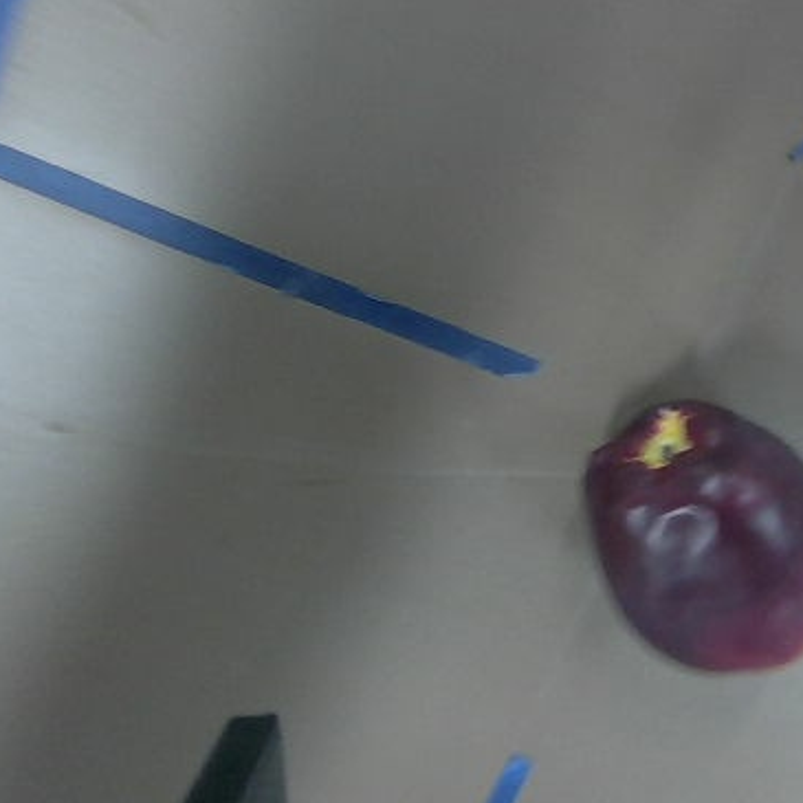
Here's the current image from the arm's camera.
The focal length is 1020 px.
(1) lateral offset of the maroon apple from the gripper fingers?
Solution: From here, 0.051 m to the right.
(2) From the tips of the fingers, how far forward along the approach axis is the maroon apple?
Solution: Approx. 0.160 m.
